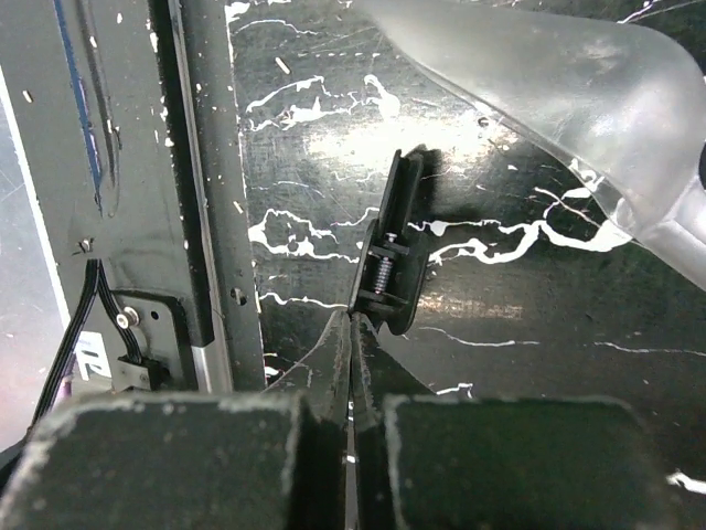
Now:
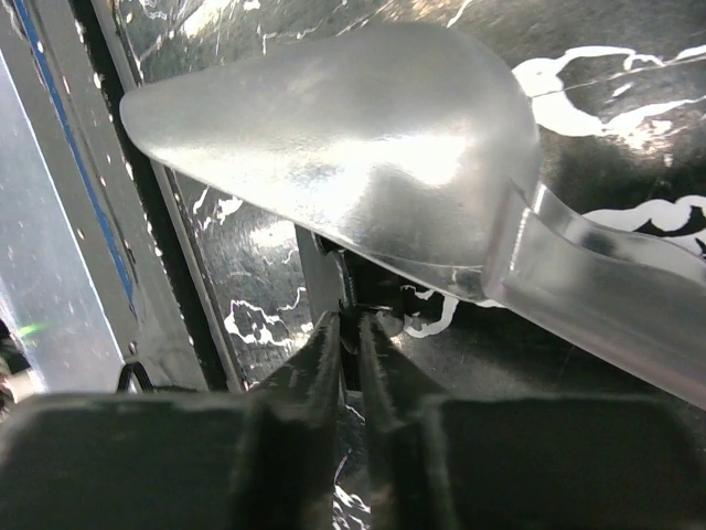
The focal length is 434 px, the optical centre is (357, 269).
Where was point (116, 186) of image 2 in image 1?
[121, 53]
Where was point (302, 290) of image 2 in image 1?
[373, 210]
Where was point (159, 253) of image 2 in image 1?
[169, 143]
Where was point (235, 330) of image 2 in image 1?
[261, 239]
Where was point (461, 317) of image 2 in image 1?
[535, 251]
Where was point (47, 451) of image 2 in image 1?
on the gripper
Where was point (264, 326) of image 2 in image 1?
[306, 238]
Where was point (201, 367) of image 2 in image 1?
[190, 273]
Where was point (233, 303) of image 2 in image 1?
[270, 211]
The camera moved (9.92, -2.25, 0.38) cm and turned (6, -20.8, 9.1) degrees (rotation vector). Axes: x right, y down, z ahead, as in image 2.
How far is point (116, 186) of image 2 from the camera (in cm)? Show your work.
Match in image 1: (121, 53)
Lens distortion: small
Without the rotation = (121, 53) rotated by (-6, 20.8, -9.1) degrees = (281, 151)
Disparity in x = 281 - 116 = 165 px
Pixels from centre = 281 - 357 = -76 px
Depth = (focal length * move right - pixels from centre * move ahead) / disparity = (434 * 9.92 - (-76) * 0.38) / 165 = (4305.28 - (-28.88)) / 165 = 4334.16 / 165 = 26.3 cm
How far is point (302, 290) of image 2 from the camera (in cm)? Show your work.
Match in image 1: (373, 210)
Lens distortion: small
Without the rotation = (373, 210) rotated by (-6, 20.8, -9.1) degrees = (532, 238)
Disparity in x = 532 - 302 = 230 px
Pixels from centre = 532 - 357 = 175 px
Depth = (focal length * move right - pixels from centre * move ahead) / disparity = (434 * 9.92 - 175 * 0.38) / 230 = (4305.28 - 66.5) / 230 = 4238.78 / 230 = 18.4 cm
